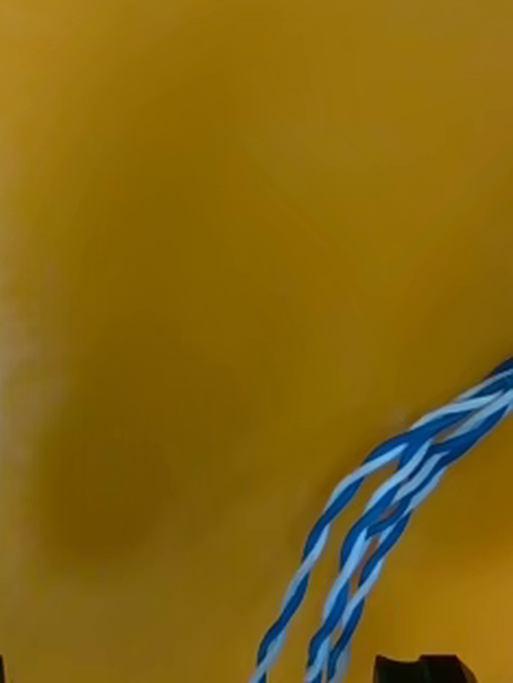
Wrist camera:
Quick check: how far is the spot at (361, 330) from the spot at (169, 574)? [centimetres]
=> About 4.7 cm
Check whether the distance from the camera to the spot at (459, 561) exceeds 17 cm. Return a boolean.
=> False
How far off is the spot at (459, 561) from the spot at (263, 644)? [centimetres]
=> About 3.2 cm
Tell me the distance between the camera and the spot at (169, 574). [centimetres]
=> About 12.5 cm
